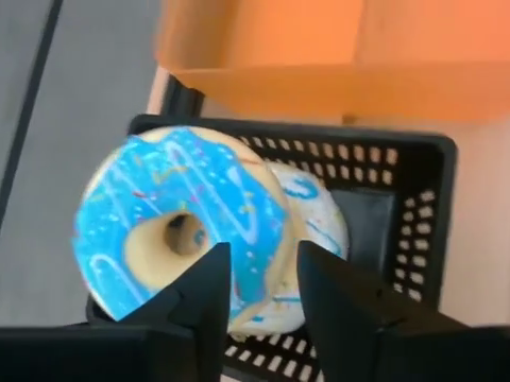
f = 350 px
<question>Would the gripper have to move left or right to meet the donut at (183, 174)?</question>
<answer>left</answer>
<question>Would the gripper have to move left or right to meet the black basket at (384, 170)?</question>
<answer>right</answer>
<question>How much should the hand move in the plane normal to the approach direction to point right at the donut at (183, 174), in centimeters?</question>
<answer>left: 2.9 cm, up: 2.1 cm</answer>
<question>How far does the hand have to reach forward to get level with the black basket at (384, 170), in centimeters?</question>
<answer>6.0 cm</answer>
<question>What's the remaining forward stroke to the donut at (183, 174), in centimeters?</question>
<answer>1.9 cm</answer>
